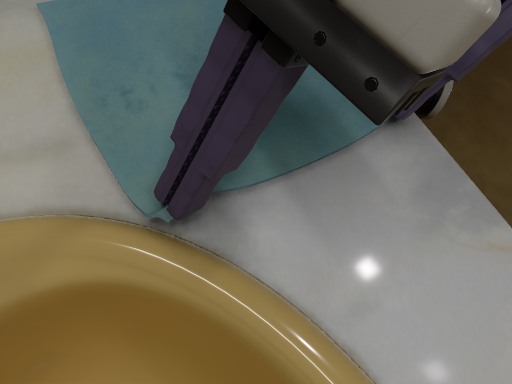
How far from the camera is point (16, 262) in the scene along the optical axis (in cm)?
20.3

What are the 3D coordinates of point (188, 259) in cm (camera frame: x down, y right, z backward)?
(3.9, -3.9, -21.2)

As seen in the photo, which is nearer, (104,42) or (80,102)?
(80,102)

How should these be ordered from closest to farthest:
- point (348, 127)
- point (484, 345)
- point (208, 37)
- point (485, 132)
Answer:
point (484, 345) → point (348, 127) → point (208, 37) → point (485, 132)

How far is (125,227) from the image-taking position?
0.219 m

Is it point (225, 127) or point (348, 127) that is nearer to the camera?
point (225, 127)

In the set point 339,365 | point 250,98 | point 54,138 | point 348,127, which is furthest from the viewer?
point 348,127

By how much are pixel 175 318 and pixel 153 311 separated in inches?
0.59

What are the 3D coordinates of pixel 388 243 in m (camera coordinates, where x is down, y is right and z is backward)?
(0.035, 0.090, -0.249)

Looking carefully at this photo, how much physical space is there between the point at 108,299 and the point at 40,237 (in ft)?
0.178

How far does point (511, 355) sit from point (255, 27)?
0.801 feet

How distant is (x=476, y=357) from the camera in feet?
0.733

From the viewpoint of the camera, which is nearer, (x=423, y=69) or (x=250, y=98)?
(x=423, y=69)

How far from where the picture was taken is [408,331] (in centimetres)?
22.5

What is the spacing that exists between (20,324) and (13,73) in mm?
181

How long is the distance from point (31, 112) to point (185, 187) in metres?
0.141

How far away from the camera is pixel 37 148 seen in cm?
24.8

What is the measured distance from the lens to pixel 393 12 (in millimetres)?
110

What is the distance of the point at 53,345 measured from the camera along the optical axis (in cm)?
24.1

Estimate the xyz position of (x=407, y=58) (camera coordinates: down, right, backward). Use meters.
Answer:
(-0.041, 0.047, -0.112)

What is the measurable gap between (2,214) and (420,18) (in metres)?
0.246

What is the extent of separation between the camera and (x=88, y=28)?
0.298 metres

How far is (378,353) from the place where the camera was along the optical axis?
0.713 feet
